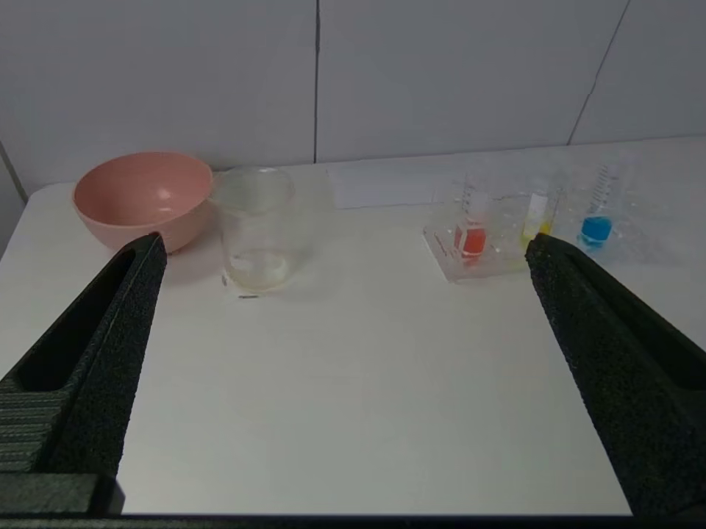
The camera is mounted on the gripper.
- the surface at <268, 132> vs the surface at <493, 376> nearer camera: The surface at <493, 376>.
- the surface at <551, 415> to the surface at <29, 23> dist: 64.1 centimeters.
- farther item, the surface at <518, 278> vs the surface at <551, 415>: The surface at <518, 278>.
- depth at the surface at <29, 23>: 47.1 centimeters.
- spatial distance the surface at <493, 376> to the surface at <268, 132>: 42.2 centimeters.
- direct distance the surface at <293, 479>–the surface at <571, 488>: 20.6 centimeters.
- viewer distance to the surface at <293, 479>: 35.4 centimeters.
- the surface at <571, 488> depth: 36.7 centimeters.
